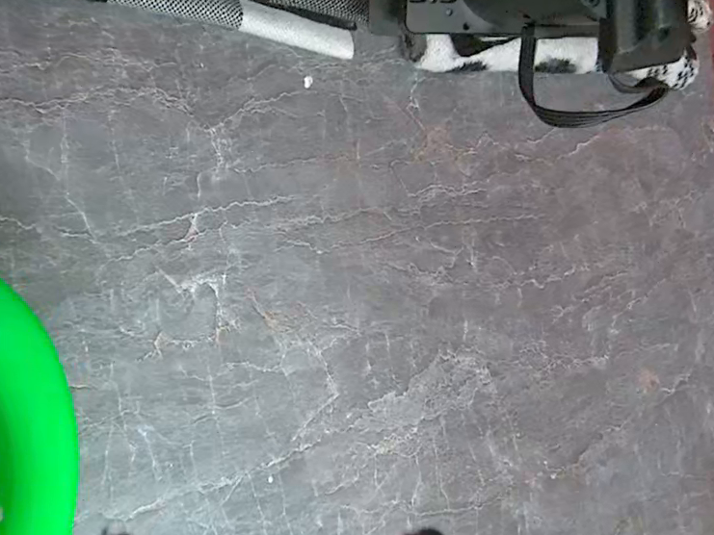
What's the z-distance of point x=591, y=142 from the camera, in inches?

About 20.7 inches

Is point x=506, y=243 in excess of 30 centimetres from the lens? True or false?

True

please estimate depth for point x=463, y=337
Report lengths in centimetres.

About 42.6 centimetres

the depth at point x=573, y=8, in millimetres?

About 254 millimetres

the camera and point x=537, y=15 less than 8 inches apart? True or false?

False

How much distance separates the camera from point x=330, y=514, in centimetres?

About 35.7 centimetres

